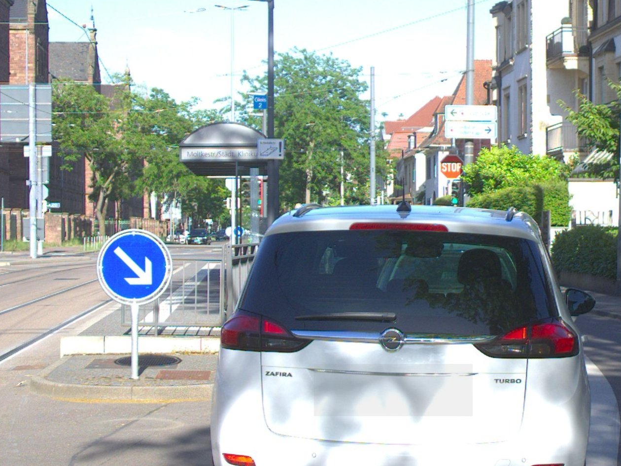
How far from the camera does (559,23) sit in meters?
66.5

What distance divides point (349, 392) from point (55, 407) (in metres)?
6.84

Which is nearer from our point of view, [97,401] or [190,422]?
[190,422]

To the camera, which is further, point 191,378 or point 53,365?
point 53,365

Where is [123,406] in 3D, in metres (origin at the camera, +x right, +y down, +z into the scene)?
(-1.54, 1.42, 14.02)

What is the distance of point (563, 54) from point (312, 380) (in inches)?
2372

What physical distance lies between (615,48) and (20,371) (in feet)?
150

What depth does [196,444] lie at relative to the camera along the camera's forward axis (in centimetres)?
1168

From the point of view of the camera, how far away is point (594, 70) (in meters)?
65.7

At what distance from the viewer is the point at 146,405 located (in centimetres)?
1417

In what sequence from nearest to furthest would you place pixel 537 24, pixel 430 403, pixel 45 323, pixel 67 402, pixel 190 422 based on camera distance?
pixel 430 403
pixel 190 422
pixel 67 402
pixel 45 323
pixel 537 24

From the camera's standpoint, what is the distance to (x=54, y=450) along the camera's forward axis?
37.5 feet

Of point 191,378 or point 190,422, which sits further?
point 191,378

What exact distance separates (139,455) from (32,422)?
6.84 feet

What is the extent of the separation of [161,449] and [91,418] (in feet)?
6.19

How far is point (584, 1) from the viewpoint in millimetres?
66499

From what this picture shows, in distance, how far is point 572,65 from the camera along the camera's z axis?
2591 inches

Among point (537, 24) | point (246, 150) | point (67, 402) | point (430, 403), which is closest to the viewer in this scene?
point (430, 403)

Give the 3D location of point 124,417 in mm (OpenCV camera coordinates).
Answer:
(-1461, 1437, 13290)

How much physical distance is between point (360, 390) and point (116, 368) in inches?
344

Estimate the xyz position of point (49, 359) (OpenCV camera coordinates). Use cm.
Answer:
(-292, 140, 1895)

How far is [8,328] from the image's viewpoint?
2475cm

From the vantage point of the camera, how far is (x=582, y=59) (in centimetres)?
6339
